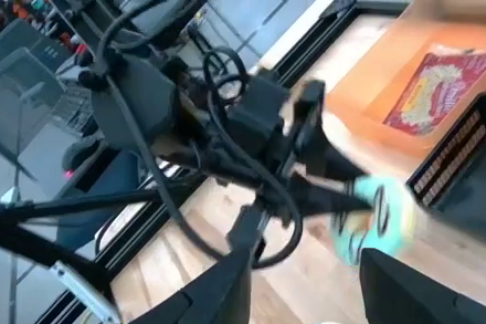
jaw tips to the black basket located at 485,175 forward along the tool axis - 29 cm
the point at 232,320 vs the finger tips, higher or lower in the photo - Lower
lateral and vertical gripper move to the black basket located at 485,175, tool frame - Right by 23 cm, down by 6 cm
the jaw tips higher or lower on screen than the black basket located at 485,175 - Lower
